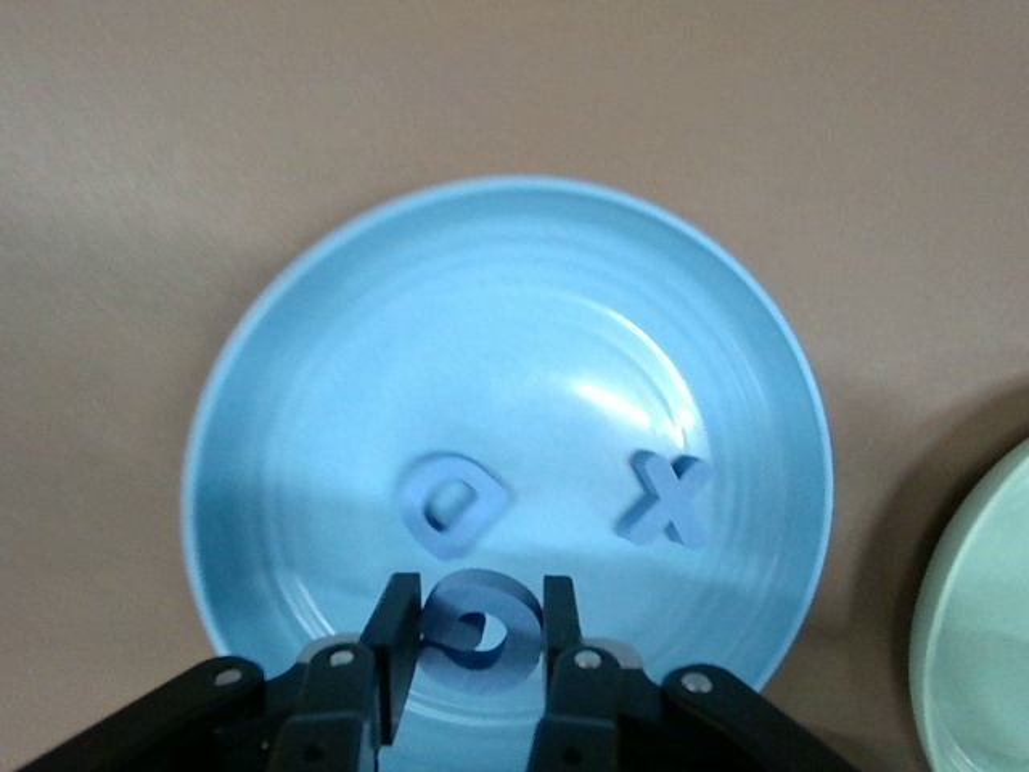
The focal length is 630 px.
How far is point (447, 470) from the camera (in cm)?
20.1
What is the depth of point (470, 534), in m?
0.205
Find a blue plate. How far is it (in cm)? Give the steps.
Pixel: (516, 378)
Edge pixels: (191, 575), (805, 365)
Size in pixels = sqrt((805 - 191)^2 + (575 - 365)^2) = 649 px
Real size ≈ 19.4 cm
Depth = focal length * real size / size in pixels = 630 * 19.4 / 649 = 18.8 cm
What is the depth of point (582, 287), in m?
0.199
